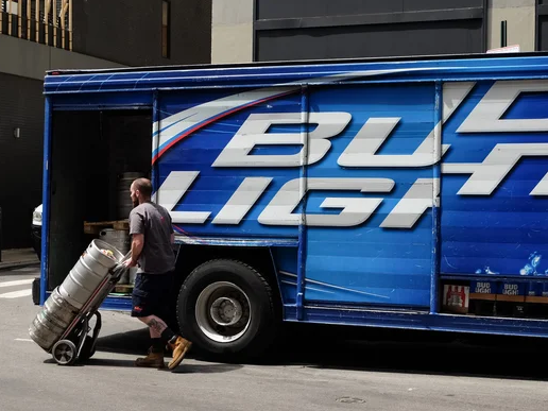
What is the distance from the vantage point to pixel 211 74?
9.33 metres

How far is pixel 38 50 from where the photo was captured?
82.8 ft

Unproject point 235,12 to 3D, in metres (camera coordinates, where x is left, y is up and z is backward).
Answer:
(0.74, 3.70, -18.15)

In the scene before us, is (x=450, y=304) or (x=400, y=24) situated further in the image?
(x=400, y=24)

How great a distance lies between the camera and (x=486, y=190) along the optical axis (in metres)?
8.33

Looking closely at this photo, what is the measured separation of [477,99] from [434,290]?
1751 millimetres

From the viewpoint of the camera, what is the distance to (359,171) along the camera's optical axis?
8.75 metres

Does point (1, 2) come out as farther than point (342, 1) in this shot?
Yes

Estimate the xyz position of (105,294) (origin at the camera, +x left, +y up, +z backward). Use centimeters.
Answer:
(158, -84, -889)

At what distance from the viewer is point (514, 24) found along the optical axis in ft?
52.0

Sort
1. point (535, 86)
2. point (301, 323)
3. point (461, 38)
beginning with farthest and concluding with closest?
point (461, 38), point (301, 323), point (535, 86)

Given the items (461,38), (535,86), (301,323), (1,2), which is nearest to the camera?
(535,86)

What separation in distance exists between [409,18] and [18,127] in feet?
39.8

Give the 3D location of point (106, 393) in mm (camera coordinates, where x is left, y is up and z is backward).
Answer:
(1342, -1508, -7613)

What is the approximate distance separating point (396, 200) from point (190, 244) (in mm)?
2117

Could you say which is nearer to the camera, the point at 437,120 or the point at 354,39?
the point at 437,120

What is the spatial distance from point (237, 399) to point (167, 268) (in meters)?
1.79

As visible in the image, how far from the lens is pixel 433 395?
25.2 feet

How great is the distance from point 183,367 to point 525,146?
147 inches

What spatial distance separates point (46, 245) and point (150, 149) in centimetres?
185

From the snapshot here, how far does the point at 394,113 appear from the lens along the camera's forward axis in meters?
8.66

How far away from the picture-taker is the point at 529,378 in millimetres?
8544

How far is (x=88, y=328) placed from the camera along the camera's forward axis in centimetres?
893
